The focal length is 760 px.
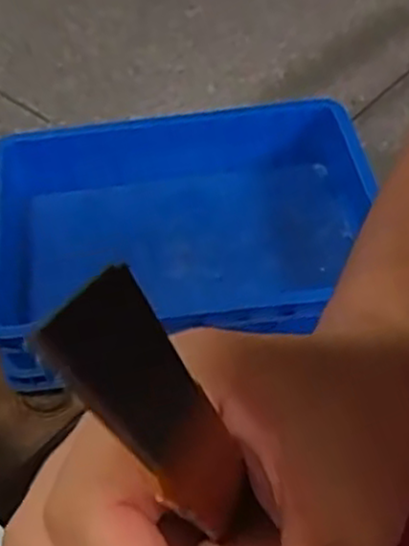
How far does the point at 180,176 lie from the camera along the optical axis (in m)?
0.94

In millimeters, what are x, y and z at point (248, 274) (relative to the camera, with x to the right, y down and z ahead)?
(50, 2, 861)

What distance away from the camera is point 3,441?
755 millimetres

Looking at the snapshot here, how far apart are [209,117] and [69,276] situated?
269 millimetres

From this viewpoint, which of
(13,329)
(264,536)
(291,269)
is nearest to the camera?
(264,536)

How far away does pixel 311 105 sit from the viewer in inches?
36.83

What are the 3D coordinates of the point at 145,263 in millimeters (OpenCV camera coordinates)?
(-66, -10, 846)

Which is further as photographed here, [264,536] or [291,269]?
[291,269]

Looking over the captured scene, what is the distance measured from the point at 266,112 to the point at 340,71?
0.93 metres

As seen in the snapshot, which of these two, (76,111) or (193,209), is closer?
(193,209)

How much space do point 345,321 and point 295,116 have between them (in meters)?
0.75

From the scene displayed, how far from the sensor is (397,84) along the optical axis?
5.412 feet

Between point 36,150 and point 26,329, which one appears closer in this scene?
point 26,329

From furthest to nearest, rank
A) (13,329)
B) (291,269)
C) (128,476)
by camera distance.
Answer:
1. (291,269)
2. (13,329)
3. (128,476)

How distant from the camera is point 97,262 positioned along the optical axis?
84.0cm

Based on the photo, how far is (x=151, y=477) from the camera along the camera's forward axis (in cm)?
14.6

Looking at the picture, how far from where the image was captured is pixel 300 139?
94.9cm

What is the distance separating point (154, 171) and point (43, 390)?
0.32 metres

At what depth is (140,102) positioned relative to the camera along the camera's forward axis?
1.67 metres

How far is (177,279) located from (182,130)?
0.20 m

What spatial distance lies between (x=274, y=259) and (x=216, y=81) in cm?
89.4

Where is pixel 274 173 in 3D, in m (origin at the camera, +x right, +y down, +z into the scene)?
(0.086, -0.122, 0.950)

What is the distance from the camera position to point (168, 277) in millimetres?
844
